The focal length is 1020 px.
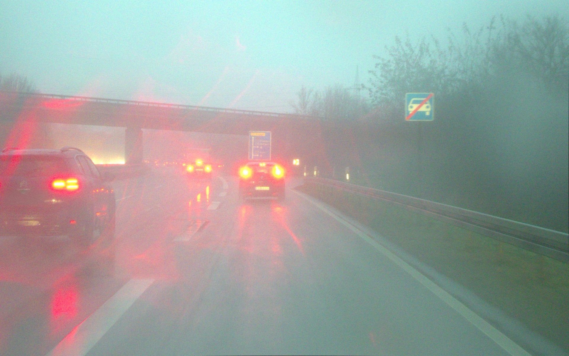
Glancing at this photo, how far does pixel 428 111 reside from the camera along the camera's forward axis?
71.4ft

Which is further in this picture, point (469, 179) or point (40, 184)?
point (469, 179)

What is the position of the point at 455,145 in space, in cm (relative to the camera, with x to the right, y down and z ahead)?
(371, -61, 2176)

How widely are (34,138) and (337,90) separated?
8603mm

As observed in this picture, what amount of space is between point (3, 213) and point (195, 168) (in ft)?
180

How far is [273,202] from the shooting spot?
35.5 metres

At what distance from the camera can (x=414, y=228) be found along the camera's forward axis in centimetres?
2179

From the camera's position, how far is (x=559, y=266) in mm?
13878

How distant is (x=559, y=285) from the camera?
1162 centimetres

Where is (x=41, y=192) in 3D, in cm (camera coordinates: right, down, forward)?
(-356, 26, 1501)

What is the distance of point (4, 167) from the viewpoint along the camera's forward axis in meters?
14.9

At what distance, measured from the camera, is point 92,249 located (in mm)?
15124

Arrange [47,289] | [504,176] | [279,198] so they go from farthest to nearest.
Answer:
[279,198] > [504,176] > [47,289]

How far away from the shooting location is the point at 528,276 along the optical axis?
12.6 meters

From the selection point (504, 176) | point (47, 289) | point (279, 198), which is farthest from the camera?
point (279, 198)

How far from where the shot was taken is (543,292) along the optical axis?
1139 centimetres

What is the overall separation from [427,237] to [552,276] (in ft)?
32.9

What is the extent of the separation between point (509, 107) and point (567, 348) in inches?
544

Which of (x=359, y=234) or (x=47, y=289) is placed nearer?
(x=47, y=289)

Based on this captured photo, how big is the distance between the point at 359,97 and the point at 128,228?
8200mm

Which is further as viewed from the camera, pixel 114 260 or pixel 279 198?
pixel 279 198

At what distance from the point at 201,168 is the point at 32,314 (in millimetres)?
55200

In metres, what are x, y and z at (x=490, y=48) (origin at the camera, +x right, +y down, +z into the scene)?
(4.41, -2.65, 21.50)
